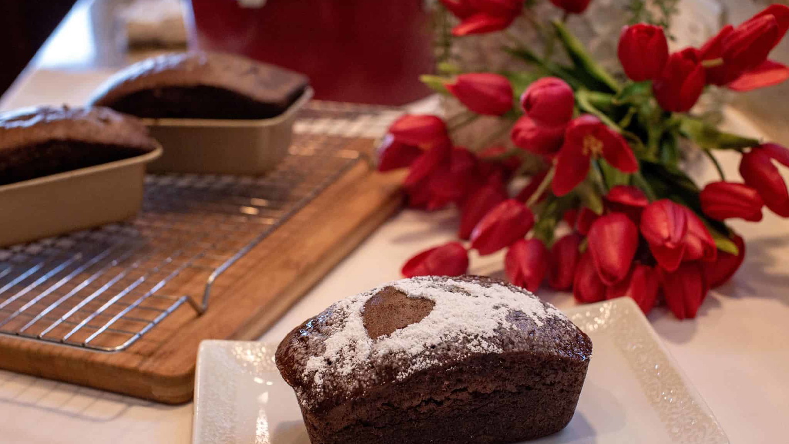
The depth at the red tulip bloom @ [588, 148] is 0.608 meters.
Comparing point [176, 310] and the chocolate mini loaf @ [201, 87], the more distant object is the chocolate mini loaf @ [201, 87].
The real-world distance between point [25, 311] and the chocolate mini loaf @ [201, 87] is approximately 0.195 meters.
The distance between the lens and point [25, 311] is 0.629 meters.
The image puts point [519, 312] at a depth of 0.521 meters.
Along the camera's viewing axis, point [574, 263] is 0.640 meters out.
